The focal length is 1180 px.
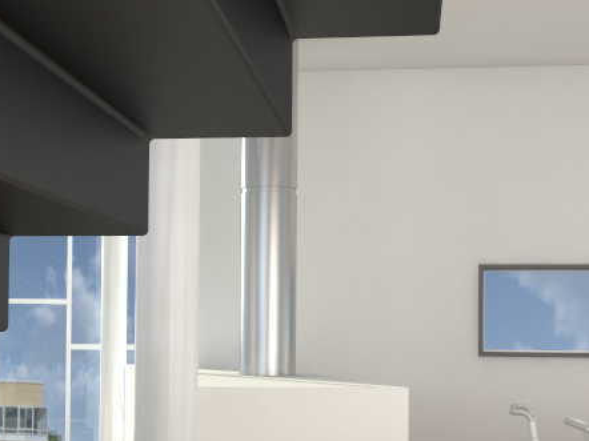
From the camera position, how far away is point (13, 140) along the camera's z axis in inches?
52.6

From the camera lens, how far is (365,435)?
3.46 m

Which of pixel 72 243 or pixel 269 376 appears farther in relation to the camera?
pixel 72 243

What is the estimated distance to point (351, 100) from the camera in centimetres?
541

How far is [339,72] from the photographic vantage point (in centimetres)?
542

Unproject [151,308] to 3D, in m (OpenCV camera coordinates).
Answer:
(-0.33, 0.20, 2.69)

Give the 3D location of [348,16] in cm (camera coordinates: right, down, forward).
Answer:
(8, -32, 189)

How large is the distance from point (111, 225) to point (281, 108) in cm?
32

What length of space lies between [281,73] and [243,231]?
8.95ft

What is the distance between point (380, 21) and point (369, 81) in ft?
11.5

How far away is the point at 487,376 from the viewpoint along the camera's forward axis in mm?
5219

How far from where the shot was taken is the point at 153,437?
265 centimetres

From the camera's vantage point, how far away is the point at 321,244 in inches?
211

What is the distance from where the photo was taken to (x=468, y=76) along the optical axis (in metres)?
5.36

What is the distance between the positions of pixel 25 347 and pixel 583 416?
153 inches

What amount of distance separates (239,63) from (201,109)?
1.01 feet

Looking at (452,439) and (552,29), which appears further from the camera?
(452,439)

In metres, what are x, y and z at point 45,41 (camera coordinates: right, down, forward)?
(-0.29, -0.21, 1.37)

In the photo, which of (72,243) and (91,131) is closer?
(91,131)

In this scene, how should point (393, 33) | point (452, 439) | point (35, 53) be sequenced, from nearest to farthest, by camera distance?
point (35, 53) → point (393, 33) → point (452, 439)

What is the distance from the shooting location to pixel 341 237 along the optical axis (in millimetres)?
5347

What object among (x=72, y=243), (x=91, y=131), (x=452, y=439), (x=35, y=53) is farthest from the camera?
(x=72, y=243)

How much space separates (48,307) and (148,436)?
5.17 m
